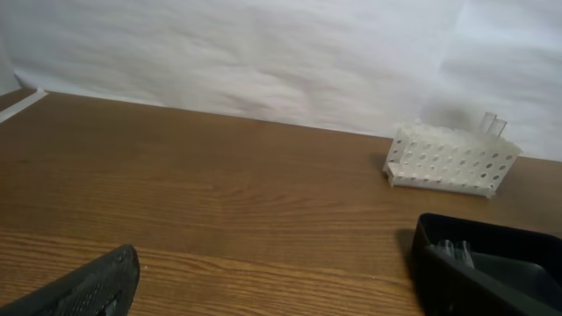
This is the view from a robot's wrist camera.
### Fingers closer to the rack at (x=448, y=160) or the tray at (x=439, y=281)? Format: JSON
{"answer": "tray"}

